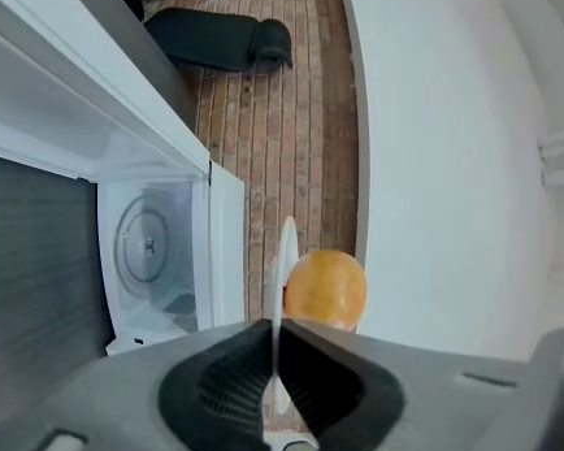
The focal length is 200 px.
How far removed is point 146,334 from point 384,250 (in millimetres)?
744

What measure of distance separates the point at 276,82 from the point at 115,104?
0.856 m

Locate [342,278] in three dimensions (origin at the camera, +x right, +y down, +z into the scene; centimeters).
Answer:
(4.2, 3.7, 13.0)

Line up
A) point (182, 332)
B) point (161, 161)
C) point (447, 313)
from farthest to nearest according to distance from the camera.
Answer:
point (447, 313) → point (182, 332) → point (161, 161)

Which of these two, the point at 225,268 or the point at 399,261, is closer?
the point at 225,268

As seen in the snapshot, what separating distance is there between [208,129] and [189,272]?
59.0cm

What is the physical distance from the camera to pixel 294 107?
29.81 inches

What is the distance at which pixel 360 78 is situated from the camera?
0.654m

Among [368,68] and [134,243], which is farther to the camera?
[368,68]

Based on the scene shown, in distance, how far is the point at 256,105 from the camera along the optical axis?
75.4cm

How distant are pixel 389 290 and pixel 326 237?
32.4 cm

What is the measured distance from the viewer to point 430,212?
2.179 feet

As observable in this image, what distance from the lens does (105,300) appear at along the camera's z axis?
0.304m

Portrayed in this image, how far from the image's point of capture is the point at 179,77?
0.561 m

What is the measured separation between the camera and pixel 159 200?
1.501 ft

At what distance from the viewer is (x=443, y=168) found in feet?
2.140

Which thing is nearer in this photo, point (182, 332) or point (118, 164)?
point (118, 164)

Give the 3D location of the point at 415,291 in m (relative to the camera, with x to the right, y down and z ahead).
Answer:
(0.539, 0.267, 0.686)

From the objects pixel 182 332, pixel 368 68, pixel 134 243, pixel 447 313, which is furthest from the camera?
pixel 447 313

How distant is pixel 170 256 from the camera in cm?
51.4

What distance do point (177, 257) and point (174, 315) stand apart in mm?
209

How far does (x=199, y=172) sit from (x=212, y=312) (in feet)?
0.758

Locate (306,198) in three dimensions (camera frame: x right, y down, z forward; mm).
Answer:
(97, -111, 784)
